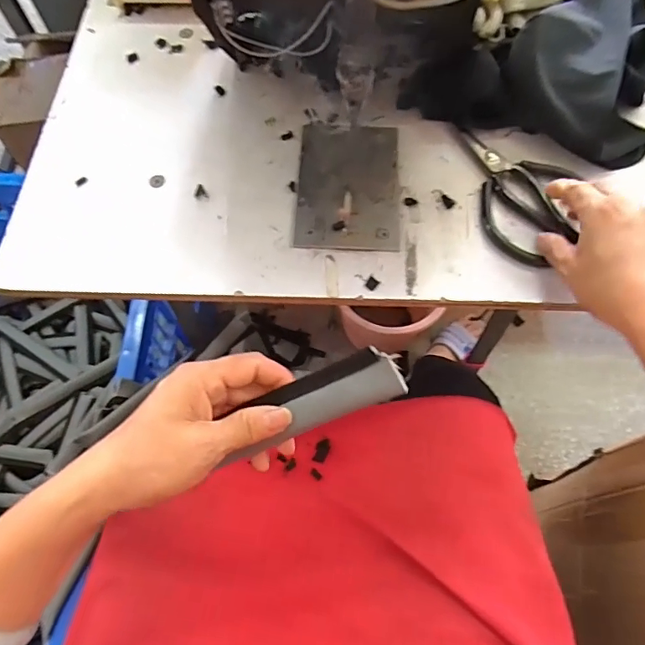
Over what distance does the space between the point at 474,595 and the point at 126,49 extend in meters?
0.622

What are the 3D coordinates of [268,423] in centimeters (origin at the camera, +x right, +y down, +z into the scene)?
(-3.4, 6.4, 29.9)

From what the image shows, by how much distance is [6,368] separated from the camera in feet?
3.046

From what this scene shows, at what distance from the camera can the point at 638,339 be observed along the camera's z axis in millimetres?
296

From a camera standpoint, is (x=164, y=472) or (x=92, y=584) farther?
(x=92, y=584)

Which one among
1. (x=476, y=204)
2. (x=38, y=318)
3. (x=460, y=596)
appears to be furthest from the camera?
(x=38, y=318)

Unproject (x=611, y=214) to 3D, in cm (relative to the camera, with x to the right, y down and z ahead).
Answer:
(19.7, -7.3, 32.3)

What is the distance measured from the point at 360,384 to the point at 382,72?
362 mm

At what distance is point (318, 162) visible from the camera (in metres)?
0.445

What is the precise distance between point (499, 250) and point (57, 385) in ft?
2.671

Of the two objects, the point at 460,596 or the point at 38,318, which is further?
the point at 38,318

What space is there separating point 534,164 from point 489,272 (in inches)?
4.71

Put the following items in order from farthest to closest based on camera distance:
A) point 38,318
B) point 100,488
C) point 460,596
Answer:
point 38,318, point 460,596, point 100,488

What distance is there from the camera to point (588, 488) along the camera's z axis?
664 millimetres

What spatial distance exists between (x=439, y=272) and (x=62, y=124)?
15.48 inches

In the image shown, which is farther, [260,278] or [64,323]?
[64,323]

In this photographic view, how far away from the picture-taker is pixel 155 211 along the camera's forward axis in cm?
42.6

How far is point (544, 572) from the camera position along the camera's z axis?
0.400m

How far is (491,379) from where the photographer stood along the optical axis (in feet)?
3.395

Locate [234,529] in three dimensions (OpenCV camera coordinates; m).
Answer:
(-0.086, 0.201, 0.459)

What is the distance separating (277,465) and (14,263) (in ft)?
1.016

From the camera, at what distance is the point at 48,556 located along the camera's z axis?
0.849 ft

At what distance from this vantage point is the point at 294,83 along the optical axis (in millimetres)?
488
